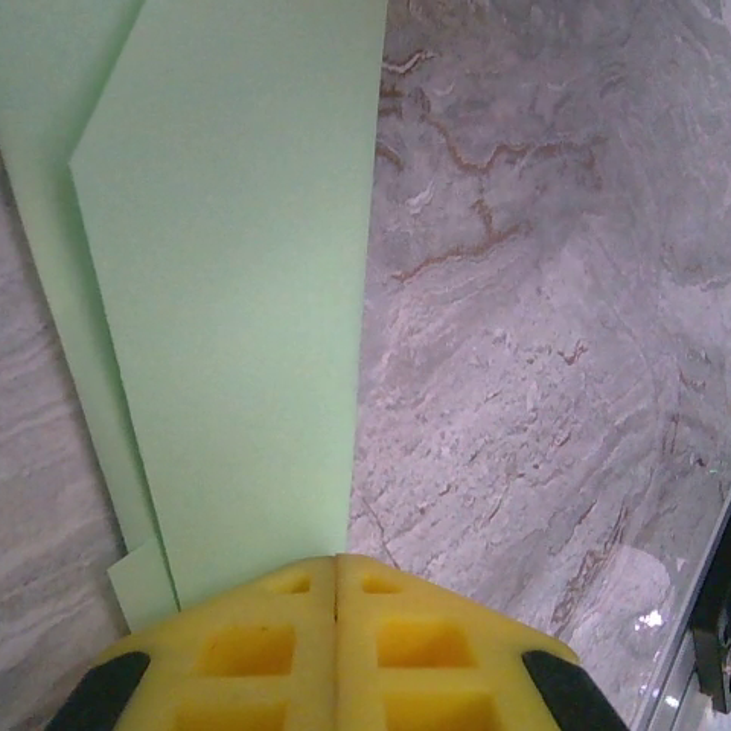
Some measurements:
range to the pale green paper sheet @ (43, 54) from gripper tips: 80 millimeters
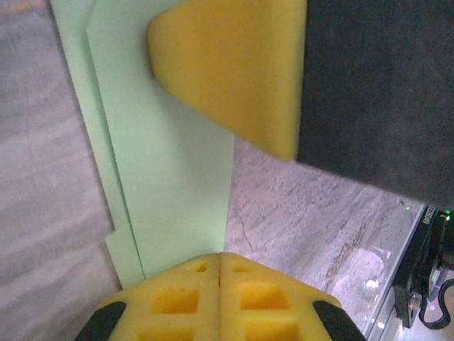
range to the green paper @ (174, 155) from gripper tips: 39 millimeters
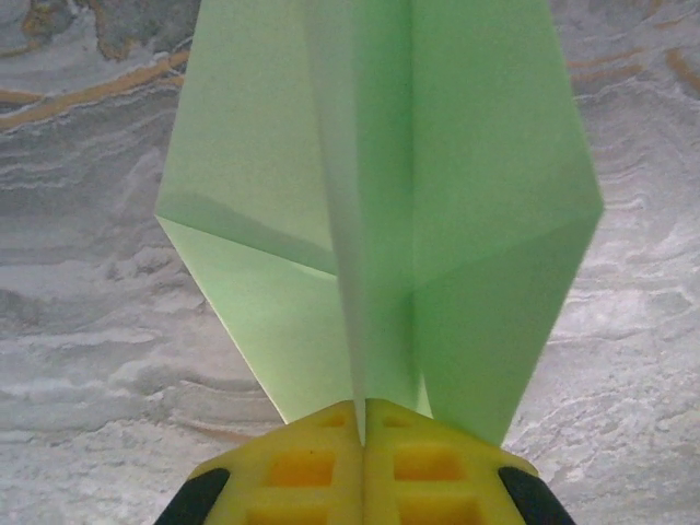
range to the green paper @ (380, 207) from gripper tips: 47 millimeters
